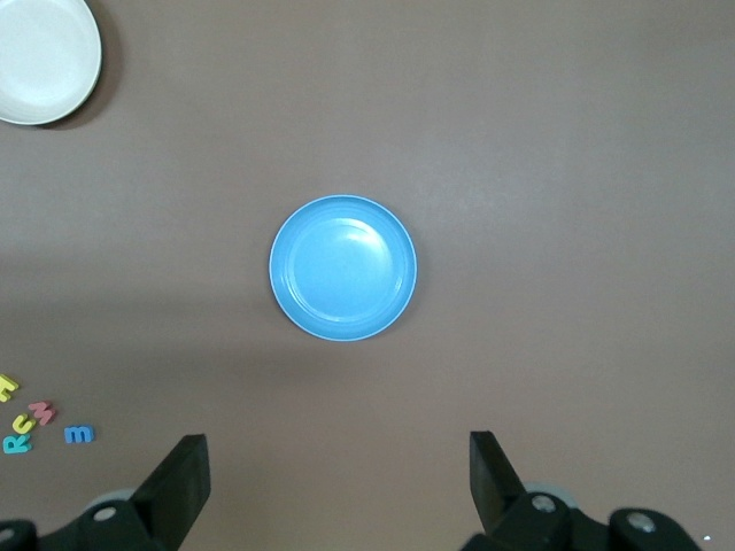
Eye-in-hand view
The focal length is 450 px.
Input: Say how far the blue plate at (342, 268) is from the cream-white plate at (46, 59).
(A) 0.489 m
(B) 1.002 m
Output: A
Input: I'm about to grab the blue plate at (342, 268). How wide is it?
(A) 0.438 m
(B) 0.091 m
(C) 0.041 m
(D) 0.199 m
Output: D
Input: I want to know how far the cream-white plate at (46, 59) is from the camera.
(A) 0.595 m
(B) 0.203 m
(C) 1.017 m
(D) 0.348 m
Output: A
